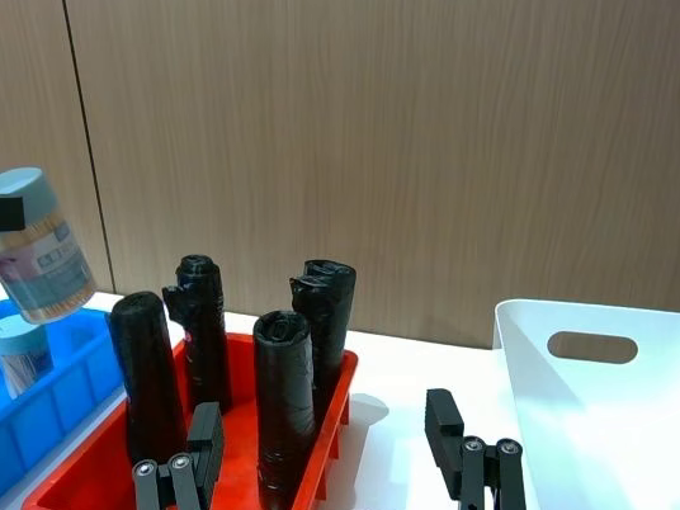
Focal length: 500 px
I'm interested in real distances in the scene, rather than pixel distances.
Pixel (282, 397) and pixel (173, 236) are 40 cm apart.
Of the pair pixel (260, 79) and pixel (282, 397), the one farther out is pixel (260, 79).
Relative to the camera, pixel (174, 126) sits at a depth of 61 cm.
Pixel (246, 466) sits 43 cm from the camera.
The range from the camera to pixel (159, 457) is 38 cm.
Of pixel (173, 236) and pixel (143, 306), the one farther from the camera is pixel (173, 236).
As the crow flies, pixel (159, 457) to pixel (246, 466) is 8 cm.
